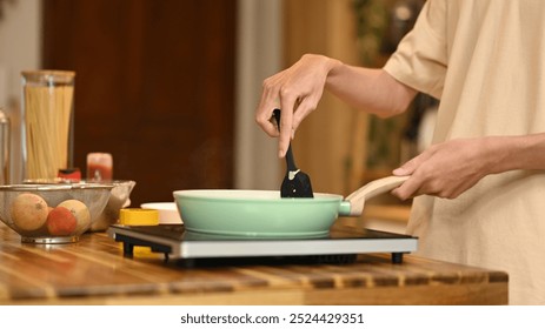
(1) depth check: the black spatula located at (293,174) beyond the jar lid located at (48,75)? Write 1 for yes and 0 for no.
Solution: 0
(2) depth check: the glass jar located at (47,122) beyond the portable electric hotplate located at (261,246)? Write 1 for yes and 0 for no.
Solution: 1
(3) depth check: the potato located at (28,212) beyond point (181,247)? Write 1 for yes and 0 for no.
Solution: 1
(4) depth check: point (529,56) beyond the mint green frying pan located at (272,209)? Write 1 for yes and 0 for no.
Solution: 1
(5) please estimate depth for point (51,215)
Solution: Roughly 222 centimetres.
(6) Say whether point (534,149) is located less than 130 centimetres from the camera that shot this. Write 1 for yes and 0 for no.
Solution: 0
